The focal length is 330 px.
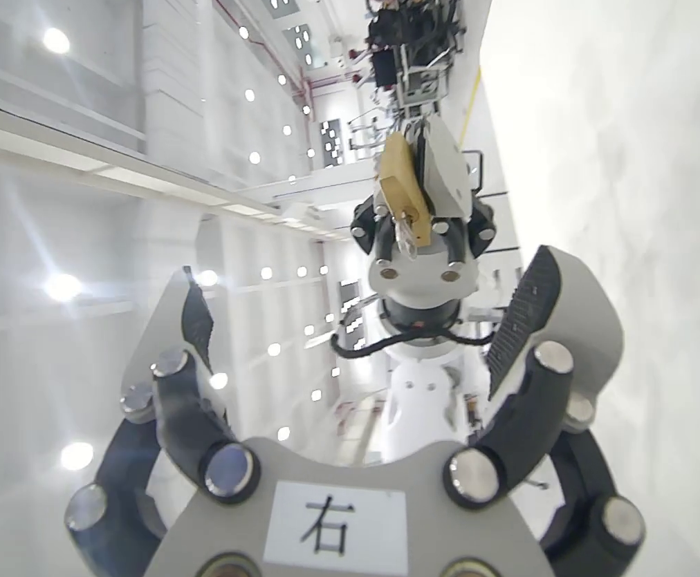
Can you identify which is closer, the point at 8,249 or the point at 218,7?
the point at 8,249

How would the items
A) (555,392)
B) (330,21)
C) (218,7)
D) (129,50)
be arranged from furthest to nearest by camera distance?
(330,21) → (218,7) → (129,50) → (555,392)

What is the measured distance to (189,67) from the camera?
12.467ft

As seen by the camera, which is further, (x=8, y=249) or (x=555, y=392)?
(x=8, y=249)

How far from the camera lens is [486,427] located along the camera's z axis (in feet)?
0.26

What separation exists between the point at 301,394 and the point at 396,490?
661.5 cm

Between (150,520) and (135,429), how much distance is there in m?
0.02

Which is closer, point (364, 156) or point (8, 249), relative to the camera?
point (8, 249)

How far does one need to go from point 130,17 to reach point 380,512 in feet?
17.73

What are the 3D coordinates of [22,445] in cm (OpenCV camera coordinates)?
(-259.6, 127.0, 250.6)

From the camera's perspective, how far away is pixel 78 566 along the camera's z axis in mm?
2855

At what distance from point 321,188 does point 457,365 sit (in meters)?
5.47

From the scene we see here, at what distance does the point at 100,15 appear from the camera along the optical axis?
3.15m

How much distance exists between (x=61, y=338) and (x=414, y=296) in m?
3.75

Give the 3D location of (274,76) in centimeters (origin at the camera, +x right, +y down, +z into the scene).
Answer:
(-147.7, -424.1, 608.7)

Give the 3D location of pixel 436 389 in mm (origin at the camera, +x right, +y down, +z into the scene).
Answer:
(85, 97, 342)

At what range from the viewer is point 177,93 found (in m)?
3.63

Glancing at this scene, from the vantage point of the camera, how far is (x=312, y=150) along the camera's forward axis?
6548mm

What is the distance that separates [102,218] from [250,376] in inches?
116.40

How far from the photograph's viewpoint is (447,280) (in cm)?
21.9

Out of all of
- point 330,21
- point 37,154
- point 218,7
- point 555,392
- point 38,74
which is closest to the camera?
point 555,392

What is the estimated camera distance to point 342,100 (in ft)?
21.08

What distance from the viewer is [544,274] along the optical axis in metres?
0.10
